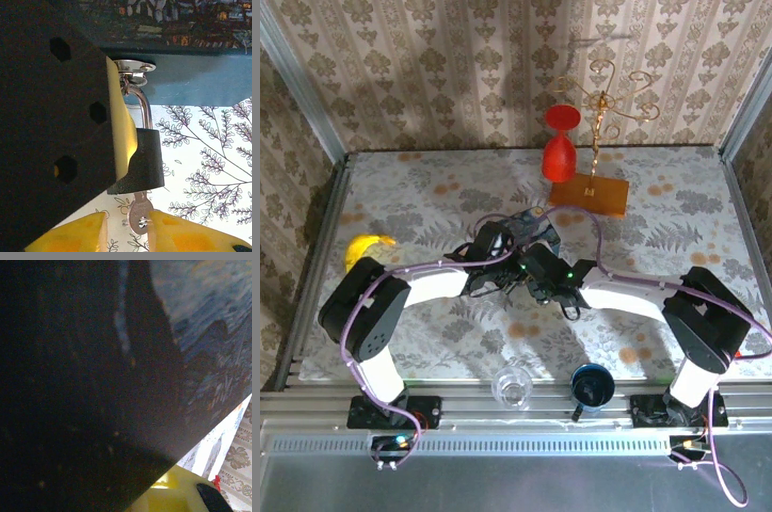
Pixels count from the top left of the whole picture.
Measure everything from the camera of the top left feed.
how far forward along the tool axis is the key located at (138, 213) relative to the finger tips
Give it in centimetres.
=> About 1.2 cm
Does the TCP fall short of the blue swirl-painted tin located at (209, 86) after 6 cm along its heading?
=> No
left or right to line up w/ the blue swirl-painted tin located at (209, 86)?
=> Right
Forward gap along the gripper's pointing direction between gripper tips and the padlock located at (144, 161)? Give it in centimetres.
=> About 1.6 cm
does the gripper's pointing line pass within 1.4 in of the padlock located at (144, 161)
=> Yes
